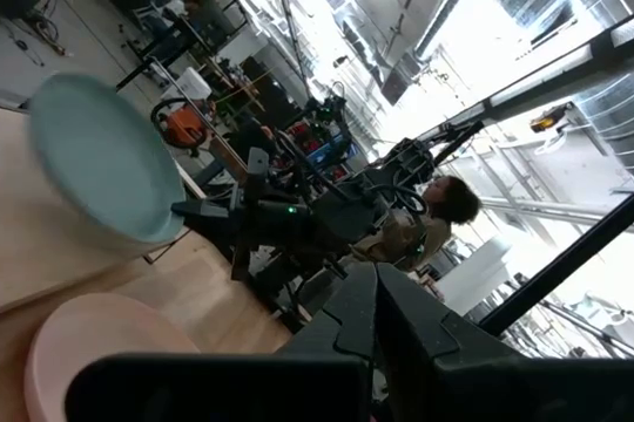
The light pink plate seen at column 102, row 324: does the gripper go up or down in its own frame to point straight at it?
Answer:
down
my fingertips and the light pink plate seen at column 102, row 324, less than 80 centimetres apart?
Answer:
yes
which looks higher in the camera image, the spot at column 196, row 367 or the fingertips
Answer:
the fingertips
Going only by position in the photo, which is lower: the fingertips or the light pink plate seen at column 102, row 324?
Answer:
the light pink plate seen at column 102, row 324
